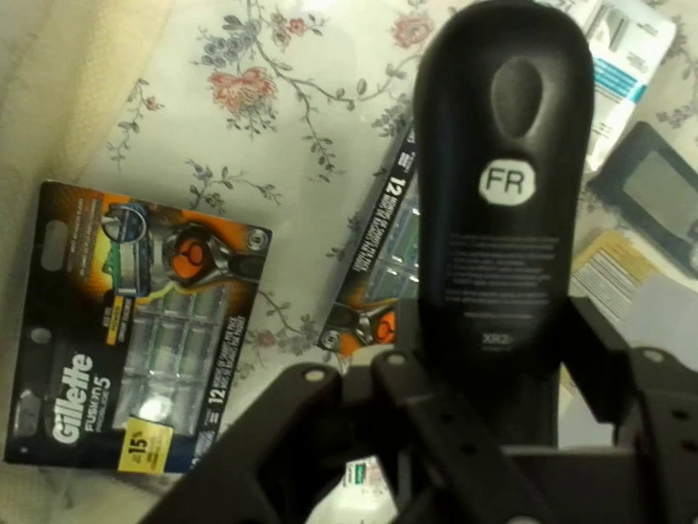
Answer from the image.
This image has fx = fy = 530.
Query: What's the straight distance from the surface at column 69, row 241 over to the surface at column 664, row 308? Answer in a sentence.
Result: A straight line from the surface at column 69, row 241 to the surface at column 664, row 308 would be 35.2cm long.
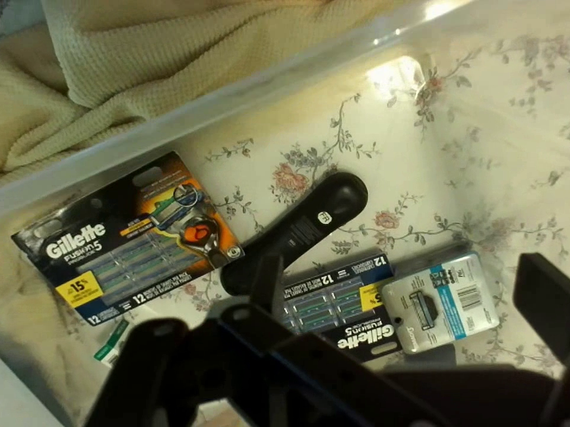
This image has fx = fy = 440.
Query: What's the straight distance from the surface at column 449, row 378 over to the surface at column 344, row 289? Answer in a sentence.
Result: A straight line from the surface at column 449, row 378 to the surface at column 344, row 289 would be 39.1cm long.
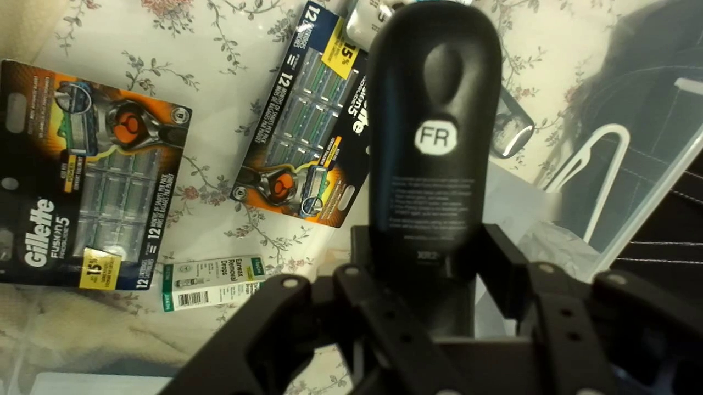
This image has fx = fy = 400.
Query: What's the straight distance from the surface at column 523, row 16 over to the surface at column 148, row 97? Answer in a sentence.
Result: A straight line from the surface at column 523, row 16 to the surface at column 148, row 97 would be 38.3cm long.
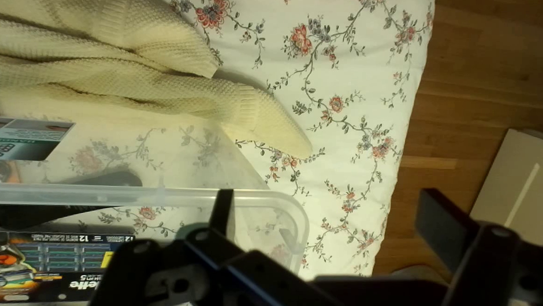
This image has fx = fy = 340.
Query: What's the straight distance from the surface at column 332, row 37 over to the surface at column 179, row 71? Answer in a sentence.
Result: A straight line from the surface at column 332, row 37 to the surface at column 179, row 71 would be 22.2cm long.
